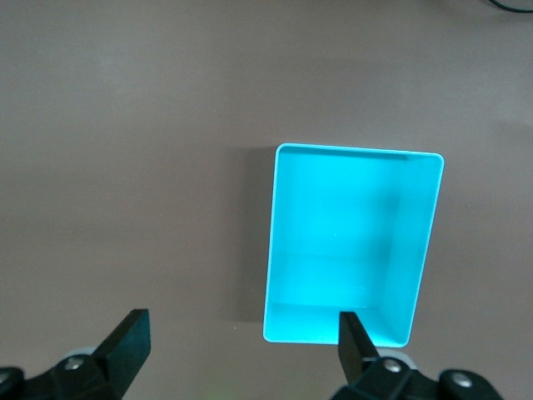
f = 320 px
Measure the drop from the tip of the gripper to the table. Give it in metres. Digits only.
0.407
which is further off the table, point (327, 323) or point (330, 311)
point (327, 323)
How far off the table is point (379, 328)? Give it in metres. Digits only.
0.053
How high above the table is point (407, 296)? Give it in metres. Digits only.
0.074
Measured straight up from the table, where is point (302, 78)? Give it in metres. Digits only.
0.000
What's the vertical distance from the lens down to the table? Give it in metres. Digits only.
0.554
